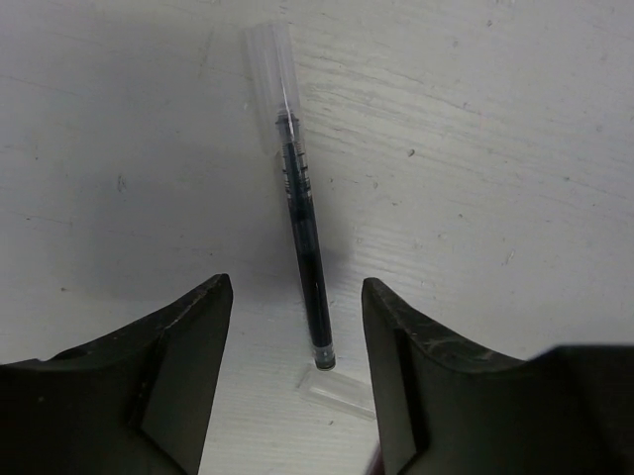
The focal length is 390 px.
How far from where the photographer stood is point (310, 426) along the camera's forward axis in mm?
196

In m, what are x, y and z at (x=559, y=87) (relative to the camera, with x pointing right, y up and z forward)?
(0.099, 0.061, 0.152)

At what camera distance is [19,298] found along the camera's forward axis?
0.157 metres

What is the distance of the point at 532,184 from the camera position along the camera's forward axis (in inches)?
6.50

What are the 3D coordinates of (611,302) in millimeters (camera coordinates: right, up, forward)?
(150, -30, 191)

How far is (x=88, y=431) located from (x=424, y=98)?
0.145 metres

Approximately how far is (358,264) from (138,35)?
11.9 centimetres

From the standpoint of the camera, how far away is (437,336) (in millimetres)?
86

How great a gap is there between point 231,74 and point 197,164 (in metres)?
0.035

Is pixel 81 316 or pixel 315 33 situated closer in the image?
pixel 315 33

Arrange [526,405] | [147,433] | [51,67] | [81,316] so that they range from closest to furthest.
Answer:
[526,405] → [147,433] → [51,67] → [81,316]

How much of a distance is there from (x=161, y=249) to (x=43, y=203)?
0.152ft

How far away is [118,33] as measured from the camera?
0.427 ft

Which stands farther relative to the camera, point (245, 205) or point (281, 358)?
point (281, 358)

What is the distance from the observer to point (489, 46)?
0.144m

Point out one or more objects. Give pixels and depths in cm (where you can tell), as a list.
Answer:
- loose clear cap (337, 390)
- black pen (301, 218): 15.3 cm

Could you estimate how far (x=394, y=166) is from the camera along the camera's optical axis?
156 millimetres

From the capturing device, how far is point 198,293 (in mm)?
122
